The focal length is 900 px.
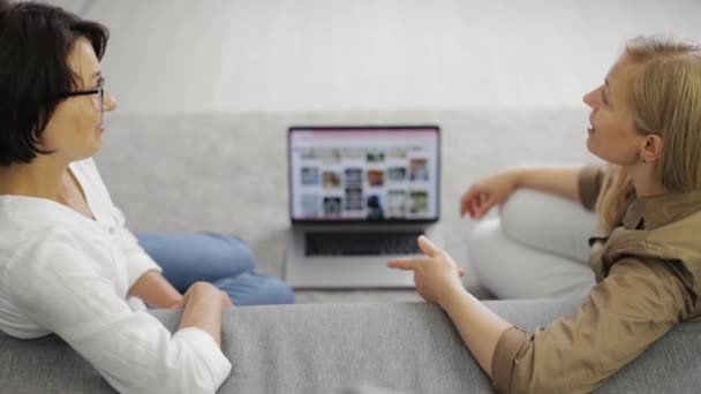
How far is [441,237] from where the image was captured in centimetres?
258

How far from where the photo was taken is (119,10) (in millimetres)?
4117

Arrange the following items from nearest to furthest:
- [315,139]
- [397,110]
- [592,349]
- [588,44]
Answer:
[592,349] → [315,139] → [397,110] → [588,44]

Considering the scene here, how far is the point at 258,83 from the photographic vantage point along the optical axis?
352cm

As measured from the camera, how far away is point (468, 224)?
2764 mm

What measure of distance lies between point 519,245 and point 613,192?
2.07ft

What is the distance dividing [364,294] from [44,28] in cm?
140

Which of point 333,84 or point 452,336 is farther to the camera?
point 333,84

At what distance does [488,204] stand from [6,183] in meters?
1.12

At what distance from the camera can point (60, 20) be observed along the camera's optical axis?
4.00 ft

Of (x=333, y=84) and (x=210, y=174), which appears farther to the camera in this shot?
(x=333, y=84)

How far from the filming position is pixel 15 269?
1167mm

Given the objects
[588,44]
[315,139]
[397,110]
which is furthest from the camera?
[588,44]

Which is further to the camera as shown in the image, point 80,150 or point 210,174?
point 210,174

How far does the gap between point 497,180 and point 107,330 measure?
113 centimetres

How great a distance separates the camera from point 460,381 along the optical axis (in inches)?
49.9

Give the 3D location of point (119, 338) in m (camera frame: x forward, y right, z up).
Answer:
(1.16, -0.30, -0.18)

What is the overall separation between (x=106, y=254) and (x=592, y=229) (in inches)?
42.5

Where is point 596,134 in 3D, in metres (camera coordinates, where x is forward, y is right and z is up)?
(1.37, 0.38, 0.10)

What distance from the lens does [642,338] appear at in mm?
1221

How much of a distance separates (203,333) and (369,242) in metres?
1.32

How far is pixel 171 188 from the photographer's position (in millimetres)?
2877

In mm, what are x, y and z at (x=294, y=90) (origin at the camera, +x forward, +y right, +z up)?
(3475, -217, 413)
